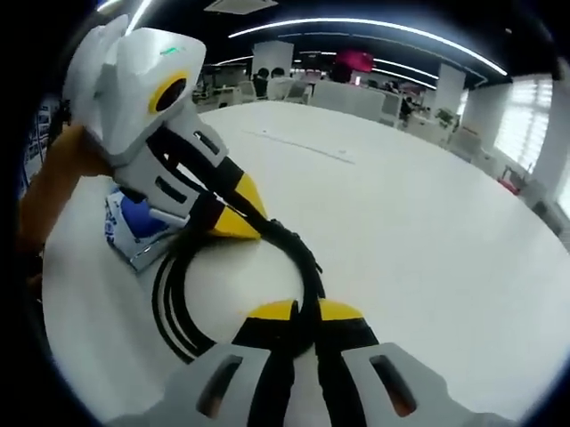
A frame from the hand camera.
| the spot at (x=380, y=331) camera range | 0.11 m. |
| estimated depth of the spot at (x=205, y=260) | 0.15 m. |
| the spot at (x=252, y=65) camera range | 3.66 m. |
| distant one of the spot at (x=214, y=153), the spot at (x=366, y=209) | The spot at (x=366, y=209). |
